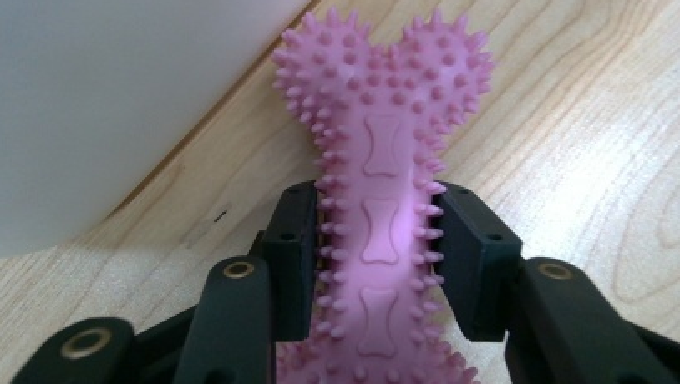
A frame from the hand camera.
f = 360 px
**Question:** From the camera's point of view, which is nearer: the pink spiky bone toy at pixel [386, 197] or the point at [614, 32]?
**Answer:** The pink spiky bone toy at pixel [386, 197]

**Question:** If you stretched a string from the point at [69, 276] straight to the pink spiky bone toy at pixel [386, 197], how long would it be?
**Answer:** 10.8 cm

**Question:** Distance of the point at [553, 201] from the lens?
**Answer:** 11.2 cm

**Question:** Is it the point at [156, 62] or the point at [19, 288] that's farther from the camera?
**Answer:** The point at [19, 288]

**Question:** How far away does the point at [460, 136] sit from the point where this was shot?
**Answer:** 11.6 cm

